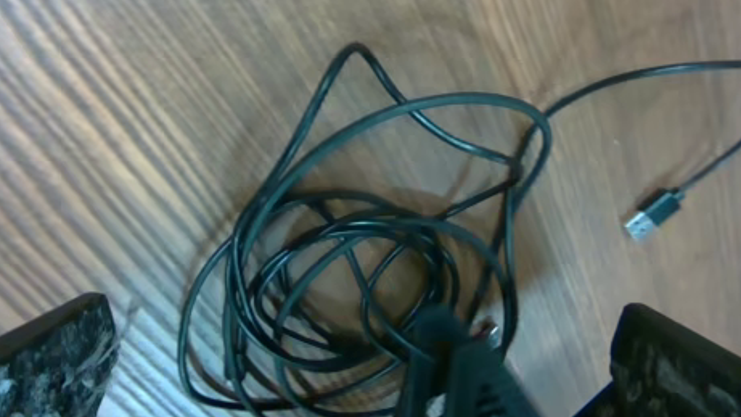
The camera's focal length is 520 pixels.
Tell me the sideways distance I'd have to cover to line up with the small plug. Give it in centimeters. 15.9 centimeters to the right
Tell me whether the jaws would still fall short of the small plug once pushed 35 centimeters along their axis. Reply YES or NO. NO
